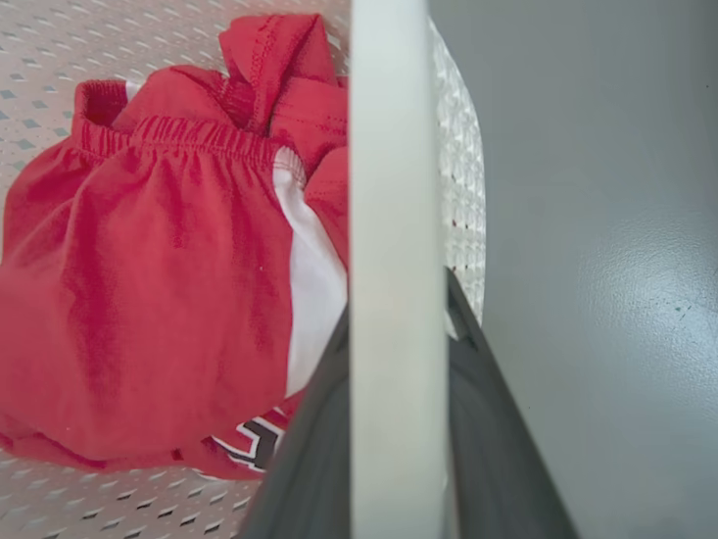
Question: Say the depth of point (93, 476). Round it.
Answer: 0.21 m.

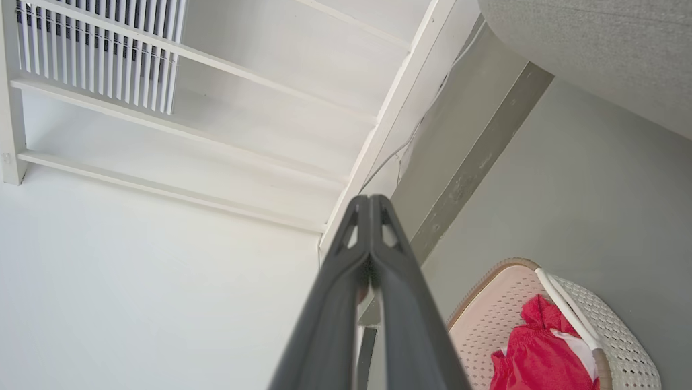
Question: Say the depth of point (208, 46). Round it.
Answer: 0.78 m.

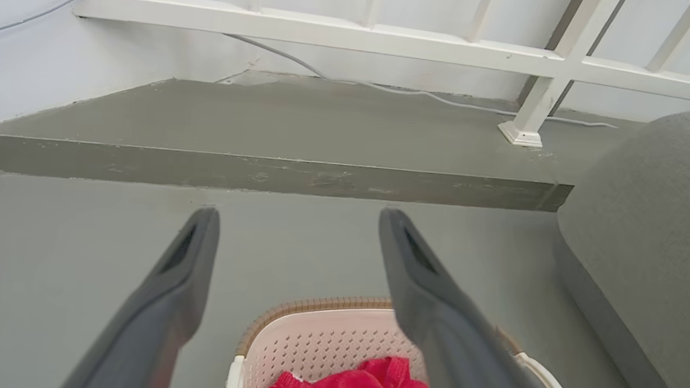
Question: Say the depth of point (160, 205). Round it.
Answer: 0.60 m.

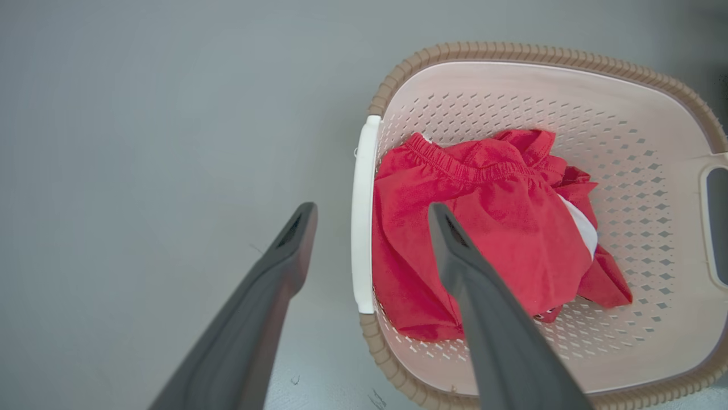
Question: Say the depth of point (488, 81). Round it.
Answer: 0.19 m.

